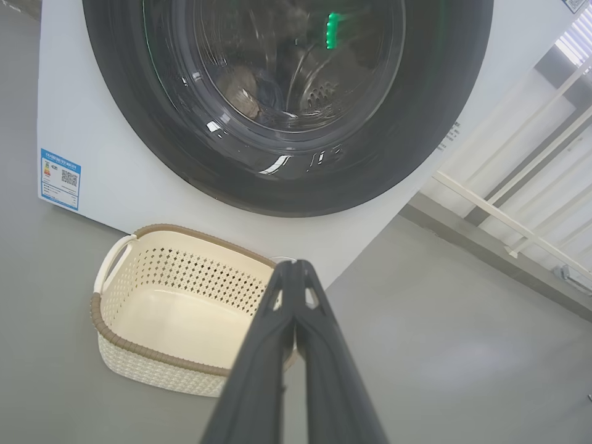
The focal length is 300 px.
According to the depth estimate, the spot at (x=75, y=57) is 15 inches from the camera.
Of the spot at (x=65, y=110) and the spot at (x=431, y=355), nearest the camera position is the spot at (x=65, y=110).
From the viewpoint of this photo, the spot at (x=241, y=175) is 18 inches away.
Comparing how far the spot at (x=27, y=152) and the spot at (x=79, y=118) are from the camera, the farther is the spot at (x=27, y=152).
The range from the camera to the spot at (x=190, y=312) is 22 inches.
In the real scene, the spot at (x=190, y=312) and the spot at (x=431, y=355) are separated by 24 inches, point to point.
